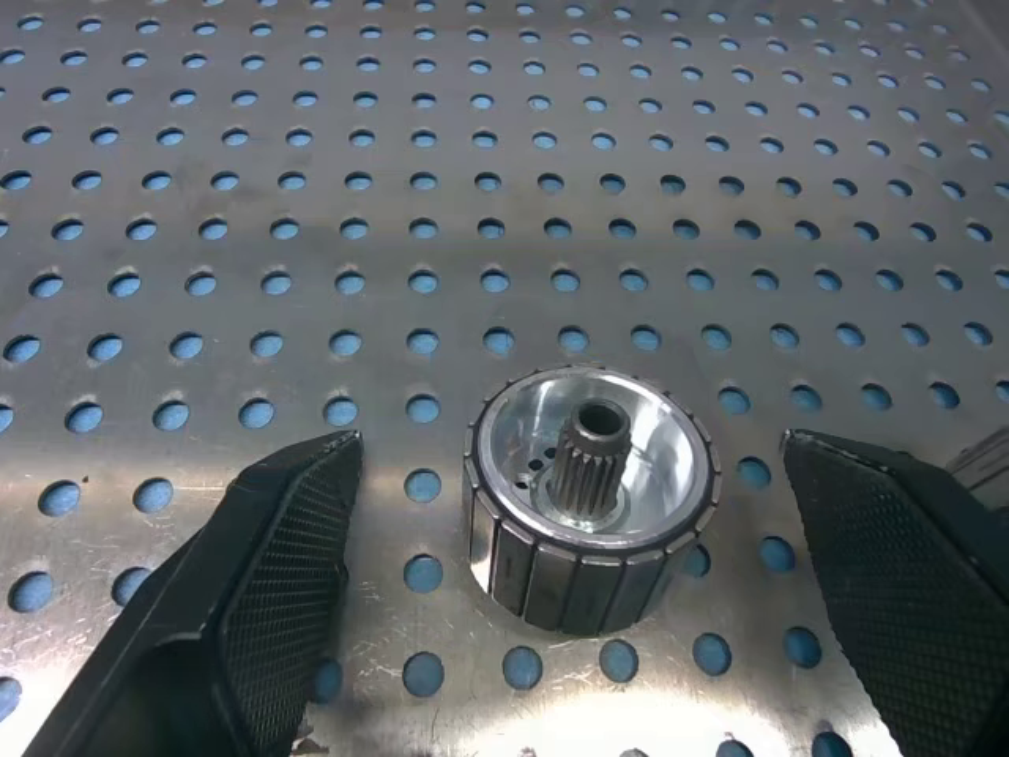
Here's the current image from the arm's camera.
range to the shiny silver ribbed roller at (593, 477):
8.5 centimetres.
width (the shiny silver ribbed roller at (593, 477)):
3.5 centimetres.
